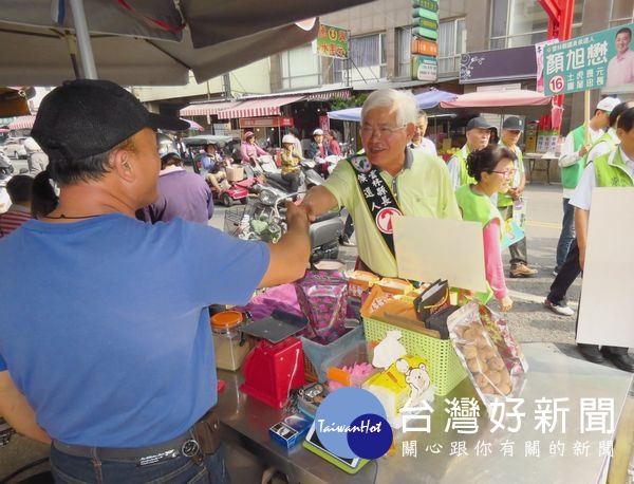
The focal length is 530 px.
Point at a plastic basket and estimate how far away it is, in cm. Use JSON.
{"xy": [425, 350], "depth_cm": 144.9}
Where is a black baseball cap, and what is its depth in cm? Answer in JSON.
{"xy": [92, 119], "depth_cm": 106.1}
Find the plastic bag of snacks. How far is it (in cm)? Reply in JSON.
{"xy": [481, 356], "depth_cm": 142.8}
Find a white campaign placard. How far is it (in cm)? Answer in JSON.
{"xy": [440, 250], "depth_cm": 160.2}
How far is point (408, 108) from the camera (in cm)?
199.5
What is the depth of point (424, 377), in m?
1.414
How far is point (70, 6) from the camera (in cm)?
182.0
